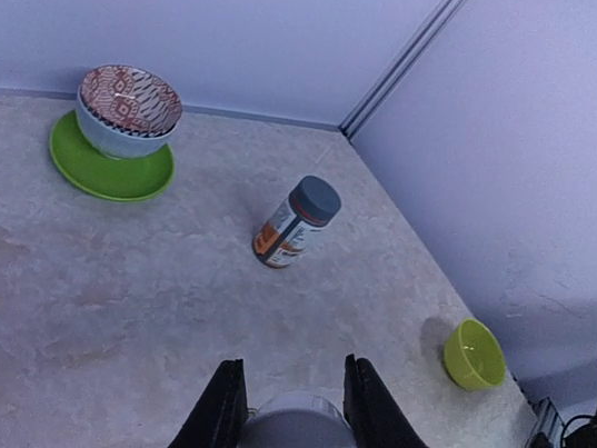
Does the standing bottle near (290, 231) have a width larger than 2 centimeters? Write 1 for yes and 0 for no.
1
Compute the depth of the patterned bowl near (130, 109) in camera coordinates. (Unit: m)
0.443 meters.
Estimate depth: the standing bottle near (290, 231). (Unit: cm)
About 41.4 centimeters.
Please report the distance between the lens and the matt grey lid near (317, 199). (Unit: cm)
Around 40.0 centimeters.
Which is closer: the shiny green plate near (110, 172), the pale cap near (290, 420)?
That would be the pale cap.
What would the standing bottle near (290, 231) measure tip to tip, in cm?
Around 11.7 centimeters, longest side.
